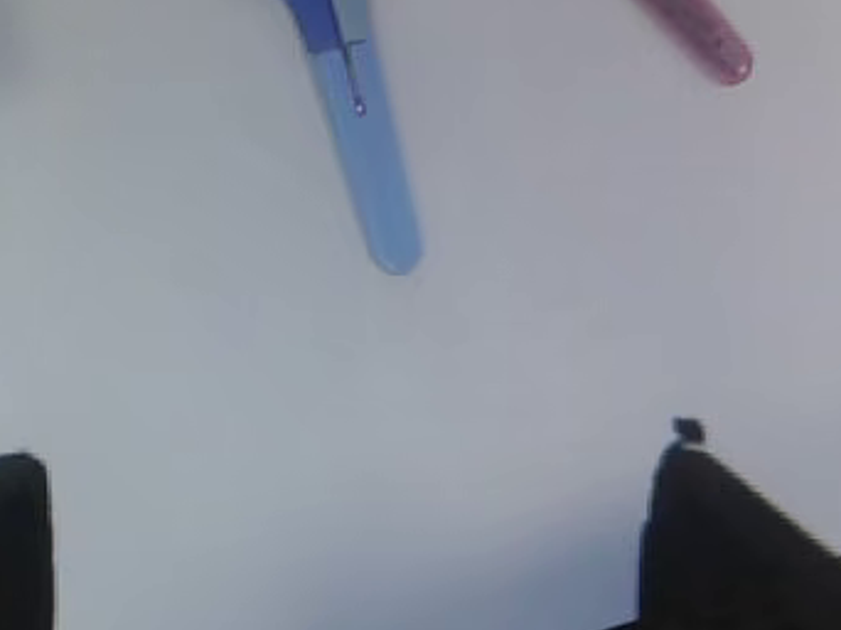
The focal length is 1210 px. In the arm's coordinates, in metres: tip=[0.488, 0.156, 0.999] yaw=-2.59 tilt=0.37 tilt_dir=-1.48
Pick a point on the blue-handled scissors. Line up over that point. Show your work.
Blue-handled scissors: at (333, 38)
Going straight down, the gripper lands at: (201, 309)
Error right in the image ≈ 0.036 m
Error up in the image ≈ 0.078 m
Image right, in the arm's axes = (cos(yaw), sin(yaw)) = (cos(-2.59), sin(-2.59)) = (-0.852, -0.524)
Image up, in the arm's axes = (-sin(yaw), cos(yaw)) = (0.524, -0.852)
Move = error right × image right + error up × image up = 0.036 × (-0.852, -0.524) + 0.078 × (0.524, -0.852) = (0.010, -0.085) m
Goal = tip + move = (0.488, 0.156) + (0.010, -0.085) = (0.498, 0.071) m
Distance to move = √(0.010² + (-0.085)²) = 0.086 m
Lined up before the move (within 0.02 m)? 0.086 ≥ 0.02, so no
